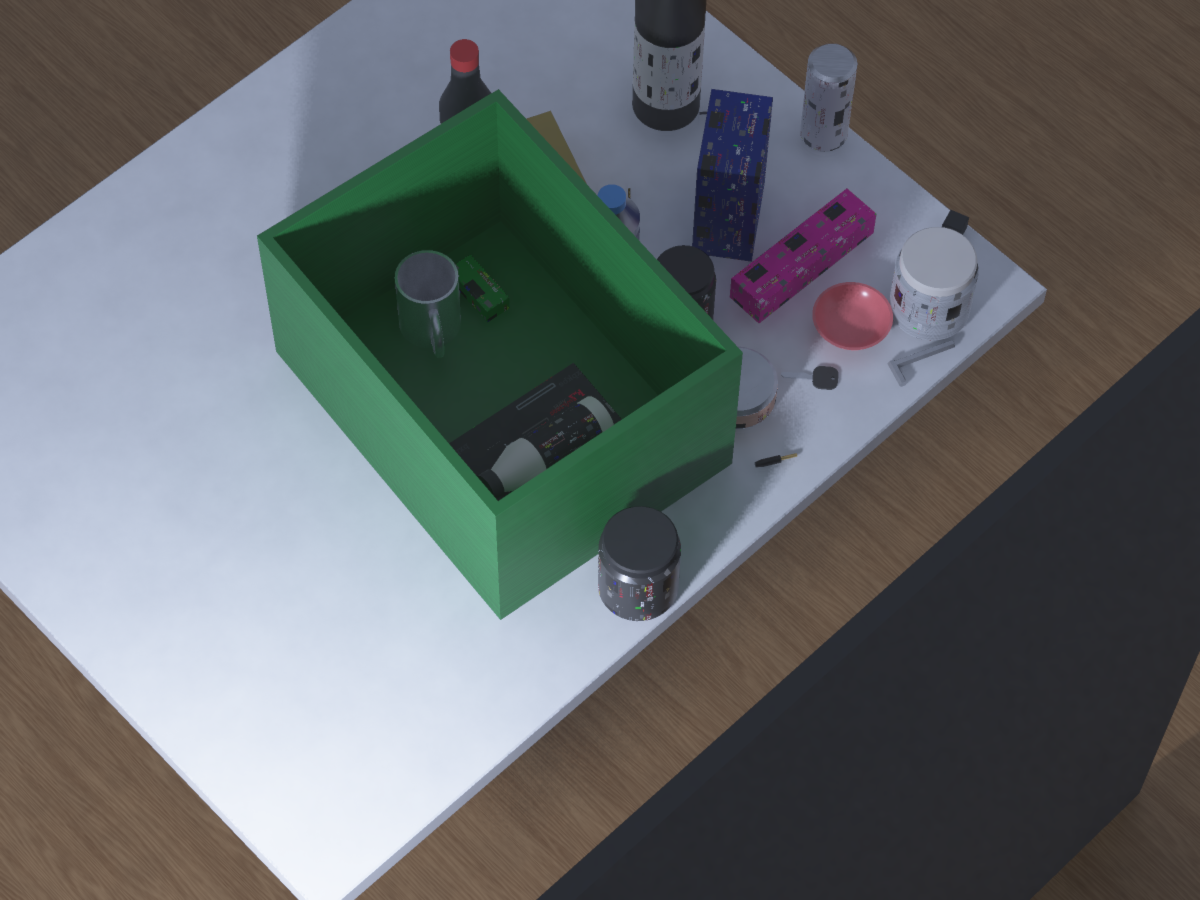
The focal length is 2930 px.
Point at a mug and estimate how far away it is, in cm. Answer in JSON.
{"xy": [428, 300], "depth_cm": 313.3}
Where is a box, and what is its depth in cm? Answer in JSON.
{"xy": [802, 255], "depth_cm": 312.7}
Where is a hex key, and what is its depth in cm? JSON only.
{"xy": [914, 358], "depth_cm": 310.1}
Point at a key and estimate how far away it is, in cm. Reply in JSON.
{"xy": [817, 377], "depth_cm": 309.4}
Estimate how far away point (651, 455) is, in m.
2.893
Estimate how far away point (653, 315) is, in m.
2.965
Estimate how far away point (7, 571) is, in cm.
297.5
